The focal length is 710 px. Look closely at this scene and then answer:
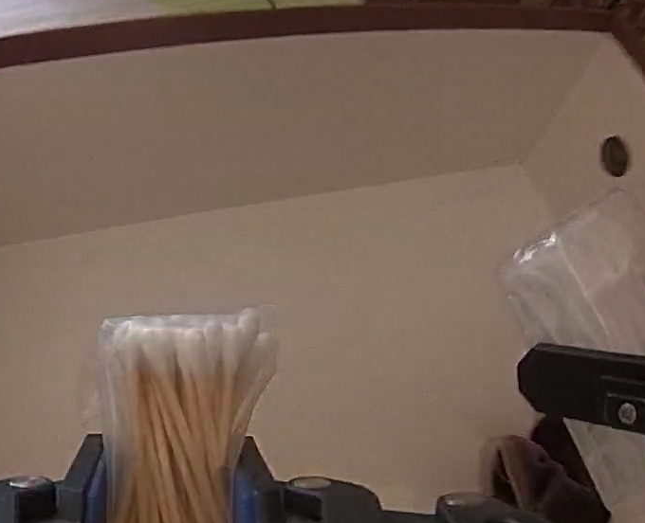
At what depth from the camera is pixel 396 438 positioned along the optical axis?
289 millimetres

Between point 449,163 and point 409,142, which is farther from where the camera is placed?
point 449,163

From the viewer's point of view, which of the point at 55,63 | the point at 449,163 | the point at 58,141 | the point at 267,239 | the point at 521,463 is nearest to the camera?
the point at 55,63

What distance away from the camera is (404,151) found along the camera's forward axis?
1.129ft

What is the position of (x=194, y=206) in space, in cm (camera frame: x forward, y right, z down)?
(31.5, -5.7, -2.5)

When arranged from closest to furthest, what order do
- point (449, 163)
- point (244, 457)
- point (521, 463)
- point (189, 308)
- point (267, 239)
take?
point (244, 457) < point (521, 463) < point (189, 308) < point (267, 239) < point (449, 163)

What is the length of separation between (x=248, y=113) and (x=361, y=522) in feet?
0.68

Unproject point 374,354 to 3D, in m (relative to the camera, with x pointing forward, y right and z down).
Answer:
(0.308, 0.023, 0.040)

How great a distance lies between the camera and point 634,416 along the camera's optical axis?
154mm

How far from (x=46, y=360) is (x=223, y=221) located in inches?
4.11

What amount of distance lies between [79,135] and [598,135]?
0.25m

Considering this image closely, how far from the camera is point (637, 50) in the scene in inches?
12.14

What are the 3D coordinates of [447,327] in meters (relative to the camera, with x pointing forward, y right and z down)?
(0.328, 0.059, 0.030)

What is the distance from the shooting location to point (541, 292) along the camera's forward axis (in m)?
0.19

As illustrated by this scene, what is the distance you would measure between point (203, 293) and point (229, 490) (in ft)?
0.56

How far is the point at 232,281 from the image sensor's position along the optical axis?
12.11 inches

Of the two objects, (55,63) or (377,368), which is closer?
(55,63)

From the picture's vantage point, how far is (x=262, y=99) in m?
0.27

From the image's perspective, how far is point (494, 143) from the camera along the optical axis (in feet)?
1.22

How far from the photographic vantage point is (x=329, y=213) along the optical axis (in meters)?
0.34

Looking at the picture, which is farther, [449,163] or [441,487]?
[449,163]

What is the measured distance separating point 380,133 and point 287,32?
3.49 inches

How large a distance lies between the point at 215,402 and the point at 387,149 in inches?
8.54
